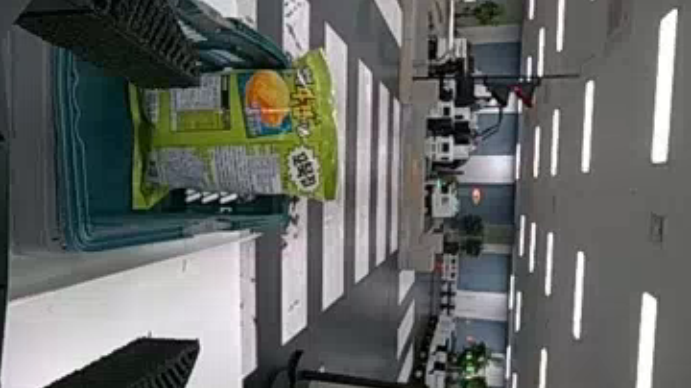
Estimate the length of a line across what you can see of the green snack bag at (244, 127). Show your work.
True size ~ 22.5 cm
Edges: (136, 132), (335, 124)
Size in the image = sqrt((335 - 136)**2 + (132 - 124)**2) = 199 px
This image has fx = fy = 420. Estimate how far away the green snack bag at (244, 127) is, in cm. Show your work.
Depth = focal length * true size / size in the image = 420 * 22.5 / 199 = 47.5 cm
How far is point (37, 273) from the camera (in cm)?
37.1
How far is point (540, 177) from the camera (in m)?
9.70
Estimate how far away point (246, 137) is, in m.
0.44
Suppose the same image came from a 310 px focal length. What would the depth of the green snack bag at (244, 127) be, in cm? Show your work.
Depth = focal length * true size / size in the image = 310 * 22.5 / 199 = 35.1 cm
